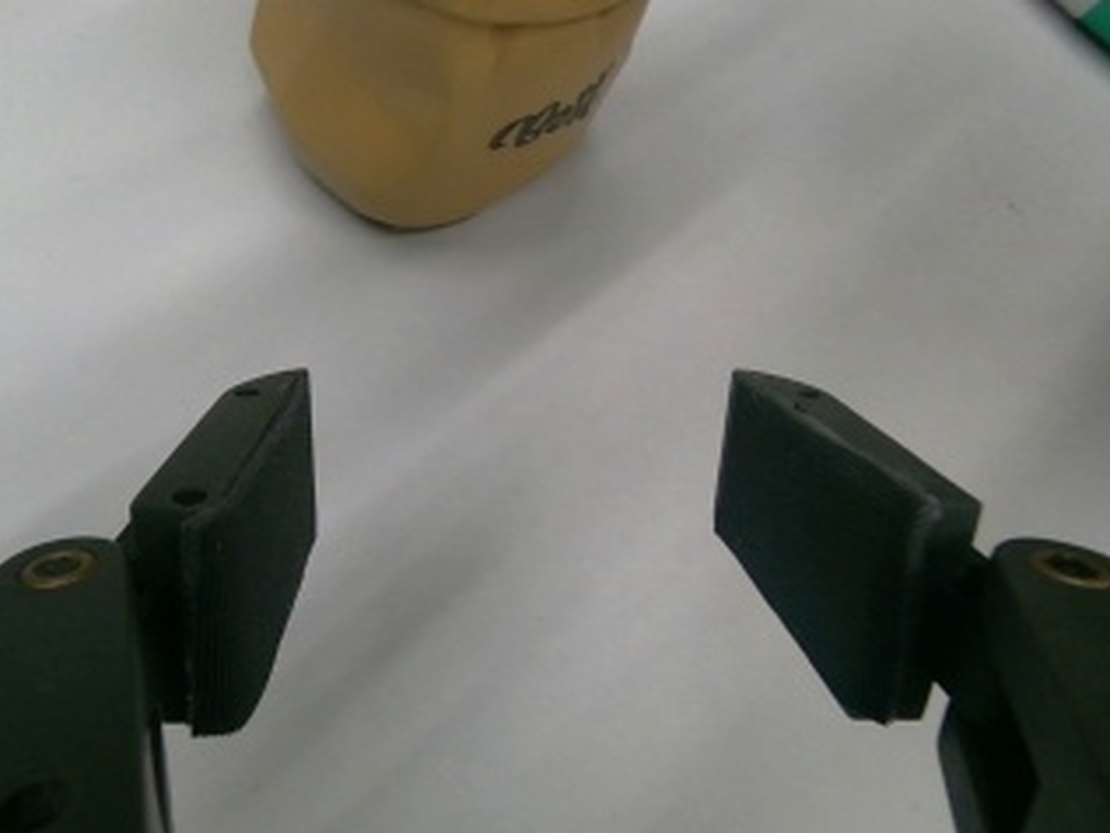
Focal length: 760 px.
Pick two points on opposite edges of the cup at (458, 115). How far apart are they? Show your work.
True span ≈ 6.9 cm
Endpoints: (278, 115), (593, 115)
Span in pixels = 593 - 278 = 315 px
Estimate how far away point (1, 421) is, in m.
0.147
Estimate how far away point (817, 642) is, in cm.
8.8
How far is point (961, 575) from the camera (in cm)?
7.5
